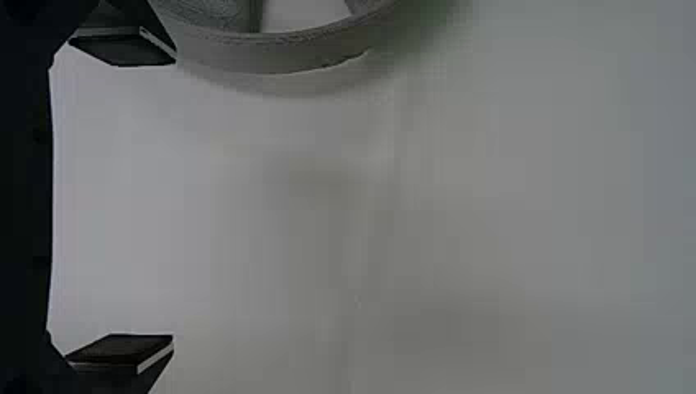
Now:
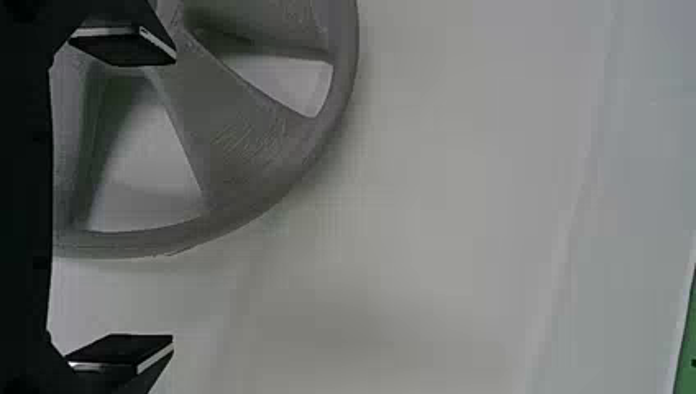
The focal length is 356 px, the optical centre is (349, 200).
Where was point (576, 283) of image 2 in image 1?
out of view
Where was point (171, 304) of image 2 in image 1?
[342, 128]
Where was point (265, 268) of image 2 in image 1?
[421, 86]
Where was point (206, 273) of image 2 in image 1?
[367, 96]
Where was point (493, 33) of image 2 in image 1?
out of view
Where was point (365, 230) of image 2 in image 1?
[516, 38]
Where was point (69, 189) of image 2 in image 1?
[244, 21]
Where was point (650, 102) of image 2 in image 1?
out of view
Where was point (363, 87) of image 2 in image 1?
out of view
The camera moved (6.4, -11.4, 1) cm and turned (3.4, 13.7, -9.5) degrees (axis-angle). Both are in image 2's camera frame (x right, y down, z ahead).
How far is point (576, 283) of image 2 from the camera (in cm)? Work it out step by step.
Same point in image 1: out of view, so can't triangulate
Depth by eye ≈ 35.3 cm
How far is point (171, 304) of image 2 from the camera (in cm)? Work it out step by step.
Same point in image 1: (342, 128)
Lens distortion: small
With the camera's turn undone = (342, 128) rotated by (-3.4, -13.7, 9.5) degrees = (266, 141)
Disparity in y = 141 − 304 = -163 px
Pixels from centre = 141 − 200 = -59 px
Depth = (focal length × move down − pixels from centre × move ahead) ÷ disparity = (356 × (-11.4) − (-59) × 1) ÷ (-163) = (-4058.4 − (-59)) ÷ (-163) = -3999.4 ÷ (-163) = 24.5 cm
